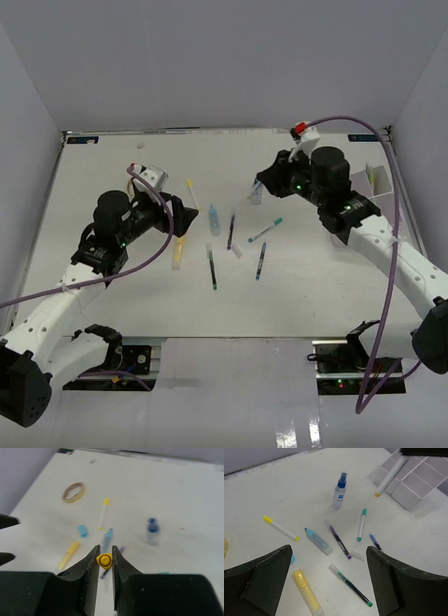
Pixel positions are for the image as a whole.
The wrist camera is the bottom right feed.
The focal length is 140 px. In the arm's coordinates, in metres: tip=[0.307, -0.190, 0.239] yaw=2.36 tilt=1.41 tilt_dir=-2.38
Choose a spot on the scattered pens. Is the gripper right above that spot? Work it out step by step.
Scattered pens: at (339, 541)
Spot straight below the gripper: (317, 584)
Gap right in the picture ≈ 0.057 m
Gap up in the picture ≈ 0.117 m
Picture right, in the arm's axes = (cos(yaw), sin(yaw)) = (cos(2.36), sin(2.36)) = (-0.710, 0.704)
Picture up, in the arm's axes = (-sin(yaw), cos(yaw)) = (-0.704, -0.710)
Move = gap right * picture right + gap up * picture up = 0.057 * (-0.710, 0.704) + 0.117 * (-0.704, -0.710) = (-0.123, -0.043) m
Goal = tip + move = (0.307, -0.190) + (-0.123, -0.043) = (0.184, -0.233) m
Length of the move = sqrt((-0.123)^2 + (-0.043)^2) = 0.130 m
Lined up (within 0.02 m)? 0.130 >= 0.02, so no
